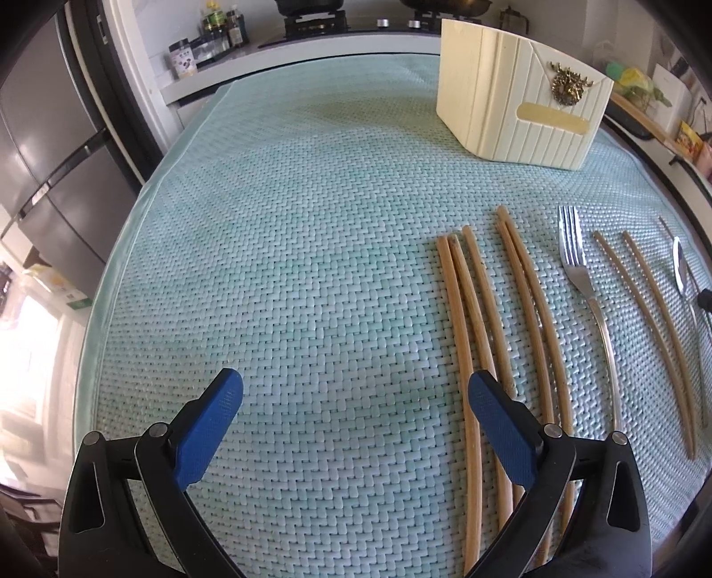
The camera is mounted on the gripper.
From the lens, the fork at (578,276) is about 0.142 meters away.
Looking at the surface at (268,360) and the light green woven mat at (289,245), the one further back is the light green woven mat at (289,245).
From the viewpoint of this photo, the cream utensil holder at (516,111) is 0.160 meters away.
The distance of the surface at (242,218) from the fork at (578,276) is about 0.247 meters.
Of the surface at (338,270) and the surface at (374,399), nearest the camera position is the surface at (374,399).
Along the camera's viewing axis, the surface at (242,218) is 0.189 meters out.
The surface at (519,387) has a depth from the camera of 0.117 meters.
